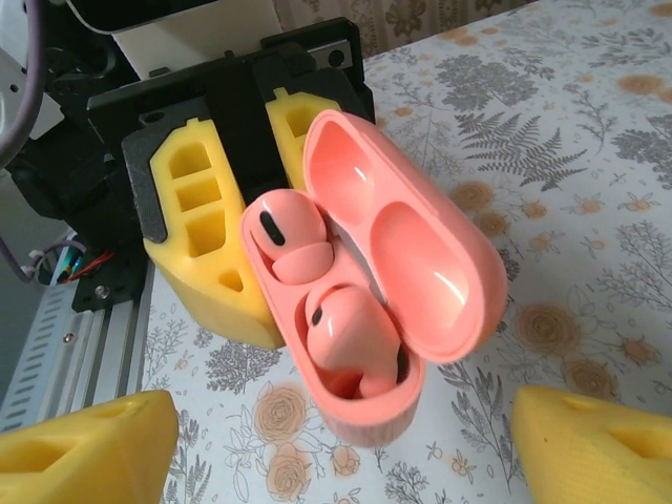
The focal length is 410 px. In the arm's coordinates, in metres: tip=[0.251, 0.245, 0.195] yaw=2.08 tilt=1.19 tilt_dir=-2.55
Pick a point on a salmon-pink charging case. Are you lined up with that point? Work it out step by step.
Salmon-pink charging case: pixel (368, 403)
Going straight down, the gripper lands at: (344, 407)
Gap right in the picture ≈ 0.009 m
Gap up in the picture ≈ -0.009 m
Picture right, in the arm's axes = (cos(yaw), sin(yaw)) = (cos(2.08), sin(2.08)) = (-0.487, 0.873)
Picture up, in the arm's axes = (-sin(yaw), cos(yaw)) = (-0.873, -0.487)
Move = gap right × picture right + gap up × picture up = 0.009 × (-0.487, 0.873) + (-0.009) × (-0.873, -0.487) = (0.003, 0.012) m
Goal = tip + move = (0.251, 0.245) + (0.003, 0.012) = (0.254, 0.257) m
Length of the move = √(0.003² + 0.012²) = 0.012 m
Lined up (within 0.02 m)? 0.012 < 0.02, so yes
